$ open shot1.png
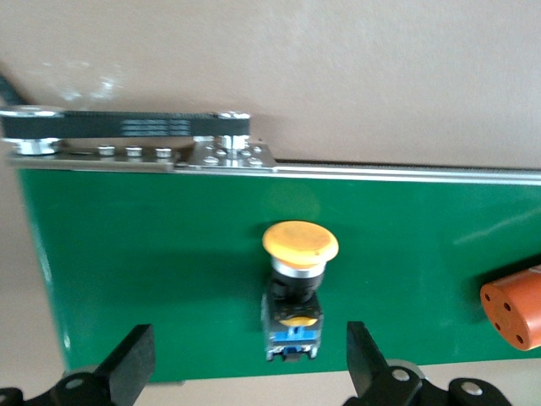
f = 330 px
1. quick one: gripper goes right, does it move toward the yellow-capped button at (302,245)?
Yes.
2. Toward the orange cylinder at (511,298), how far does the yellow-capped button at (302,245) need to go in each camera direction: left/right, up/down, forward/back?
Right 13.4 centimetres; down 3.7 centimetres; forward 2.5 centimetres.
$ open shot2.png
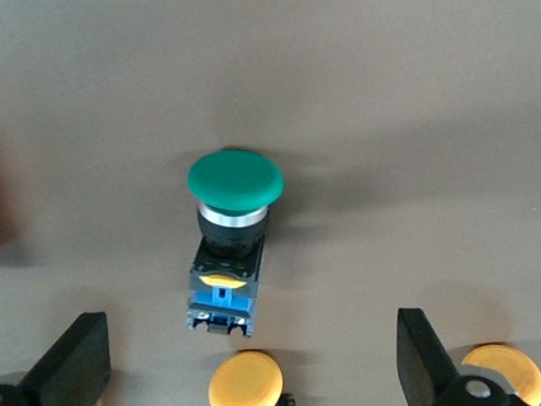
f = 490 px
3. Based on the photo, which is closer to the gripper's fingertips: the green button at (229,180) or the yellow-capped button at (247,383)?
The green button.
